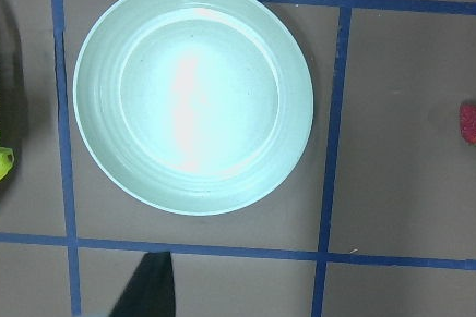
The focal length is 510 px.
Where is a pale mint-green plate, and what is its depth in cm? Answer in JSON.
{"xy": [194, 105], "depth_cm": 43.3}
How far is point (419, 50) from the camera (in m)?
0.426
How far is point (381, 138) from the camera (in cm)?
44.9
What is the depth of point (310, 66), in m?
0.430
